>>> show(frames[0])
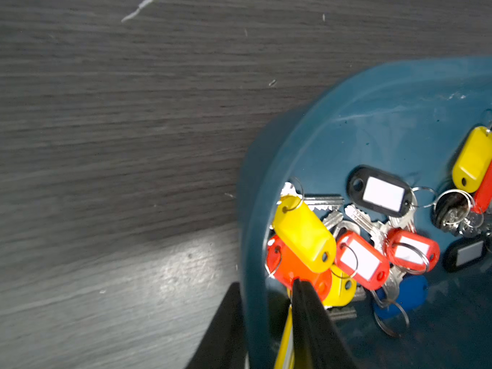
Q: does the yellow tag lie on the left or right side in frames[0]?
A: Right.
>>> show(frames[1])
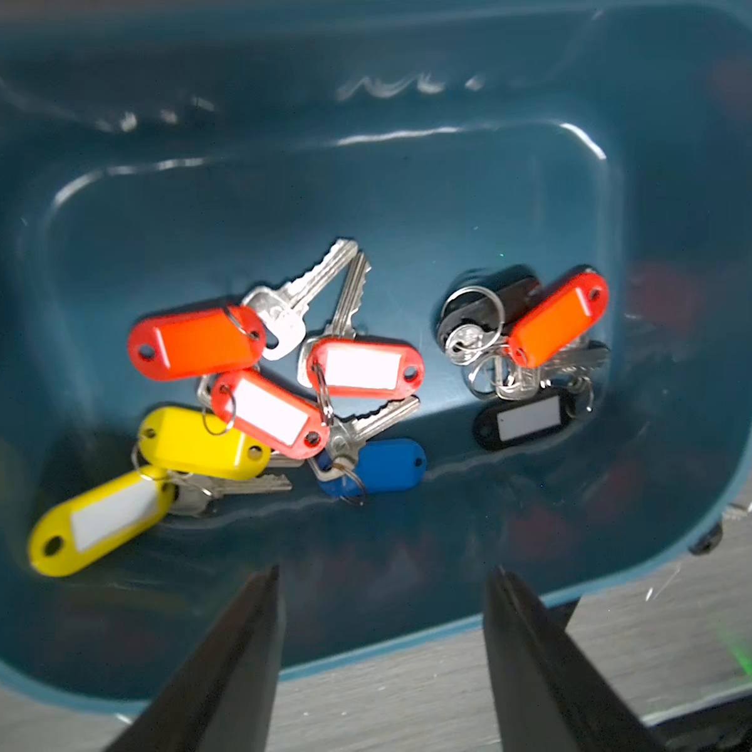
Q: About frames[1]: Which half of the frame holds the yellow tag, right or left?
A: Left.
